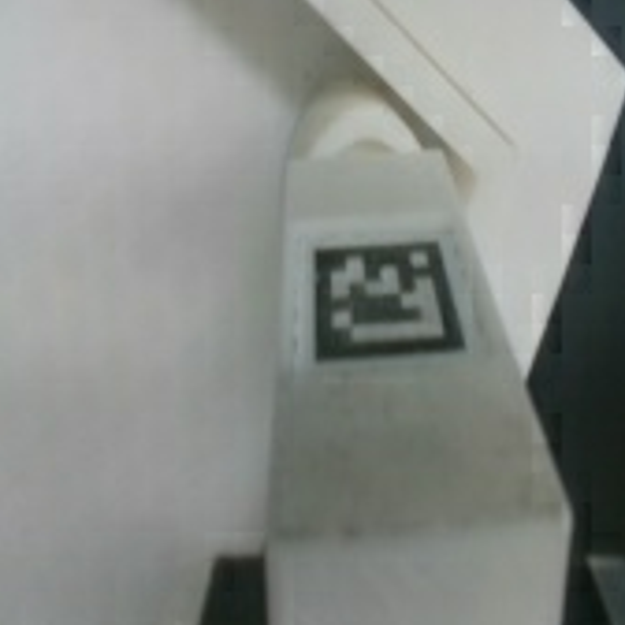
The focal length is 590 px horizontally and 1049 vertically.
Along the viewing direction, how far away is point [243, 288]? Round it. about 0.15 m
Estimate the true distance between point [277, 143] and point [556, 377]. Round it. about 0.09 m
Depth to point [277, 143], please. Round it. about 0.15 m
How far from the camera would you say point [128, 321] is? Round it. about 0.15 m
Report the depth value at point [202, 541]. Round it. about 0.17 m
